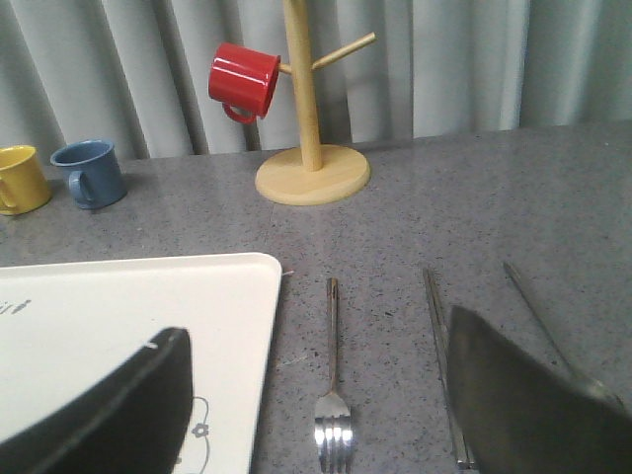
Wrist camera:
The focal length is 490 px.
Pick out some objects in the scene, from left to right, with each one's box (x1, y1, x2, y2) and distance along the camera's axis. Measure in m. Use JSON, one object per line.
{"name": "white tray", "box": [0, 253, 281, 474], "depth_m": 0.430}
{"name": "gray curtain", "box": [0, 0, 632, 159], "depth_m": 0.674}
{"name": "blue mug", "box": [50, 139, 126, 209], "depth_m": 0.591}
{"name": "red mug", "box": [208, 42, 280, 123], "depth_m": 0.533}
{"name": "wooden mug rack", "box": [256, 0, 375, 205], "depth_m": 0.610}
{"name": "silver fork", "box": [314, 278, 354, 474], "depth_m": 0.321}

